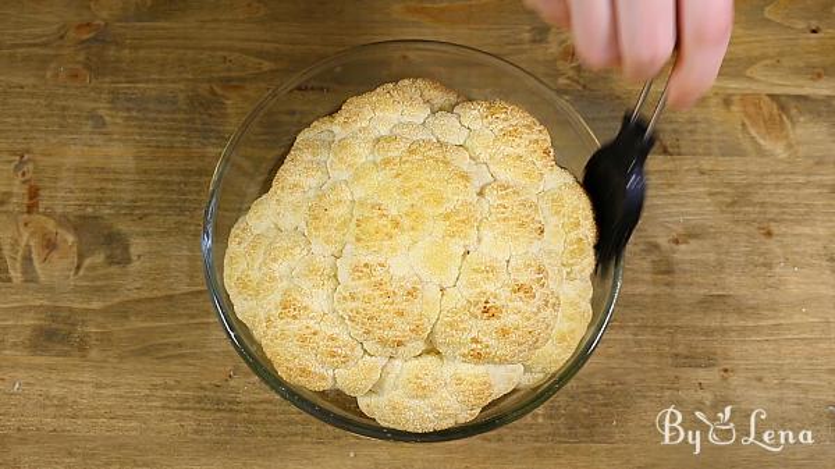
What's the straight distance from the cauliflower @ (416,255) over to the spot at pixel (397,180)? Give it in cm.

Approx. 4.0 cm.

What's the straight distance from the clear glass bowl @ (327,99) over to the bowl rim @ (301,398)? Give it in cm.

Approx. 17.9 cm.

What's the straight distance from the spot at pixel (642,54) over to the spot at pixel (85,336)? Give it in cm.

Approx. 37.3 cm.

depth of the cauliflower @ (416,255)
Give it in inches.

Approx. 27.3 in.

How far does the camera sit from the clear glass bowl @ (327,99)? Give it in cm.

Approx. 80.5 cm.

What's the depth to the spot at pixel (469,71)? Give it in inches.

Approx. 31.3 in.

